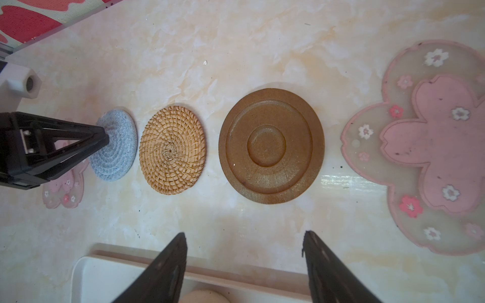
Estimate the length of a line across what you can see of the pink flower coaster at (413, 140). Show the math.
Real size ~ 15.3 cm
Opposite edges: (413, 46), (413, 241)
Apparent size = 241 - 46 = 195 px
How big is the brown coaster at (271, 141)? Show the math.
Real size ~ 10.7 cm
Opposite edges: (218, 146), (324, 146)
Apparent size = 324 - 218 = 106 px
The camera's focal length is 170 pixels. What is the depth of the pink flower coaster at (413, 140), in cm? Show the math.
Depth = focal length * real size / apparent size = 170 * 15.3 / 195 = 13.3 cm
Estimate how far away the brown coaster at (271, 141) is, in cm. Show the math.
Depth = focal length * real size / apparent size = 170 * 10.7 / 106 = 17.2 cm
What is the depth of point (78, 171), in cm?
28.9
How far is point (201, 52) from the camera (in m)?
0.225
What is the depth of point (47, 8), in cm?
35.2
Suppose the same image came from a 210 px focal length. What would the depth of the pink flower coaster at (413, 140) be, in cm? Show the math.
Depth = focal length * real size / apparent size = 210 * 15.3 / 195 = 16.5 cm
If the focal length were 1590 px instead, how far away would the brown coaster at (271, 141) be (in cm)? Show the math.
Depth = focal length * real size / apparent size = 1590 * 10.7 / 106 = 160.5 cm
